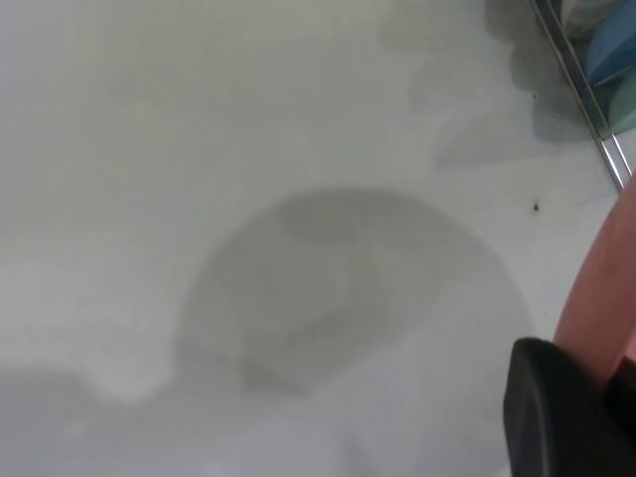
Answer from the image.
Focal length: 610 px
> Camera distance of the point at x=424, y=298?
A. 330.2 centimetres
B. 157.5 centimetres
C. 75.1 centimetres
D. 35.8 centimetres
D. 35.8 centimetres
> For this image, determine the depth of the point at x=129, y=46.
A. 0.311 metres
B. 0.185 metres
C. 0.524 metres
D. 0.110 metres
A. 0.311 metres
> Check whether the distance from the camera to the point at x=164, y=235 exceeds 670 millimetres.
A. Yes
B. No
B. No
